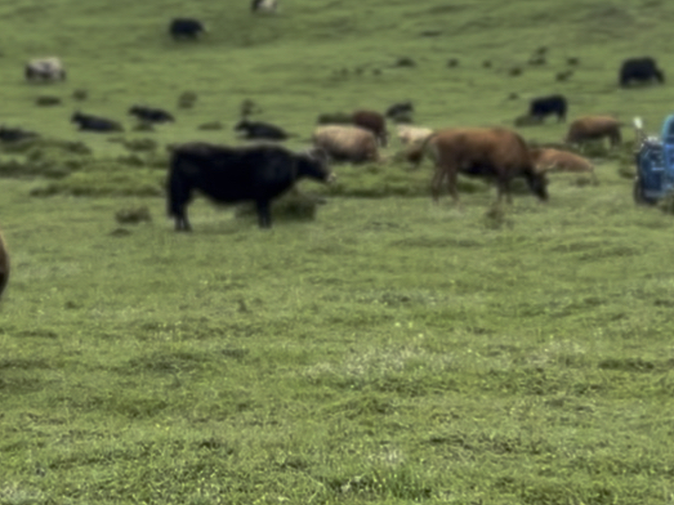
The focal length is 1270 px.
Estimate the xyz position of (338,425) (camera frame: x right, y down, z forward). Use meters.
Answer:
(0.00, 1.46, 10.93)

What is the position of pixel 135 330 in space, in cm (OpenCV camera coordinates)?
(-237, 92, 1492)

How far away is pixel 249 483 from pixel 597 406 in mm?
3708

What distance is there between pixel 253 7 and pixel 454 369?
56208mm

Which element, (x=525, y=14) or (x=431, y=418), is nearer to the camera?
(x=431, y=418)

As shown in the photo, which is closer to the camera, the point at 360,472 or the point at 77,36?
the point at 360,472

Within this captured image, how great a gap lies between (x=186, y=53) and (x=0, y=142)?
22.6 metres

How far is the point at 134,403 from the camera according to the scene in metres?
11.8

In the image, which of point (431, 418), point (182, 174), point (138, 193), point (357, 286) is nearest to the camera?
point (431, 418)

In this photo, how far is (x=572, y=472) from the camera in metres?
9.65

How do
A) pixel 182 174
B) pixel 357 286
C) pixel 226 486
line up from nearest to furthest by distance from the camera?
pixel 226 486 → pixel 357 286 → pixel 182 174

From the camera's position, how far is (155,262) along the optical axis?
65.0ft

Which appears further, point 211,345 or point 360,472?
point 211,345

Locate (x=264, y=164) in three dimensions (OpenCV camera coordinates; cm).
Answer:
(-133, -162, 2330)

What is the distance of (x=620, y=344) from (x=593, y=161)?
21.4 meters

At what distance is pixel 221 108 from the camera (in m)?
46.9

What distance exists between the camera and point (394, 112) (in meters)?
43.4

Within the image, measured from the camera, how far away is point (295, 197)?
24.6 m

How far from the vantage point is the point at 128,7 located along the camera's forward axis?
68.7 meters

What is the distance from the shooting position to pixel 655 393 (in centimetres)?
1202

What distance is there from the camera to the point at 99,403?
1178 centimetres

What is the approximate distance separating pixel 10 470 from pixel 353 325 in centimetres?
633

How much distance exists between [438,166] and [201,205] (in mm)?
5081
